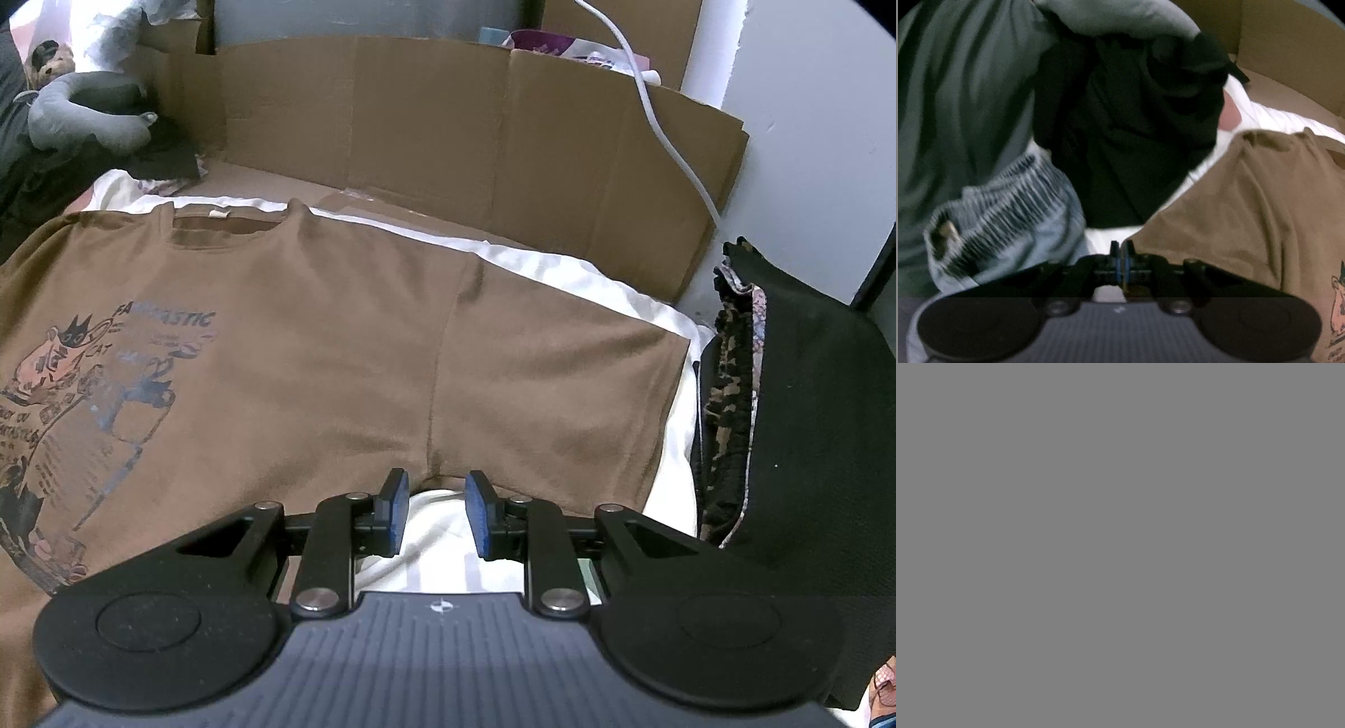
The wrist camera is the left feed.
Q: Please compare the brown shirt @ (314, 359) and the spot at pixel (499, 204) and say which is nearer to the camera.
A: brown shirt @ (314, 359)
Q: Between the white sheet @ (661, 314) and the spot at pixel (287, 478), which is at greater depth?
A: white sheet @ (661, 314)
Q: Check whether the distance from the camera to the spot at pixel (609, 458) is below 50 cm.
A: yes
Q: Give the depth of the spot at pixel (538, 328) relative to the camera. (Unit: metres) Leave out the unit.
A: 0.315
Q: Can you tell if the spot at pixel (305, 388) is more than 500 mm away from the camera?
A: no
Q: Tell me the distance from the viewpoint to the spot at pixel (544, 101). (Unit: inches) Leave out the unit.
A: 12.8
